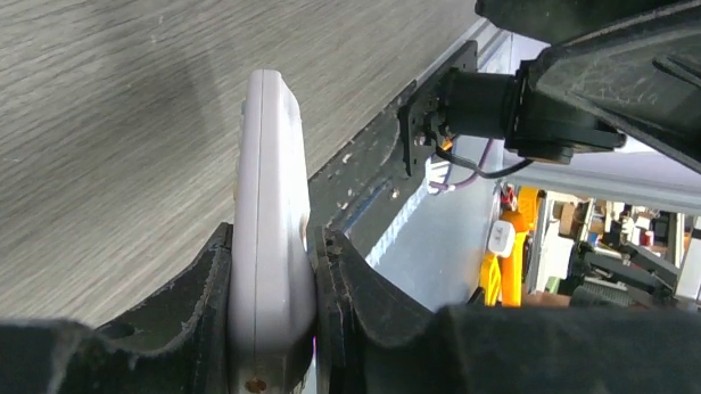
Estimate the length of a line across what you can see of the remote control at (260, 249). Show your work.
True span: about 1.9 cm
Endpoints: (231, 249), (307, 249)
Span in the image = 307 - 231 = 76 px
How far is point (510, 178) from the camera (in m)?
0.817
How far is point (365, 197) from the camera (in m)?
0.391
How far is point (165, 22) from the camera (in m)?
0.201
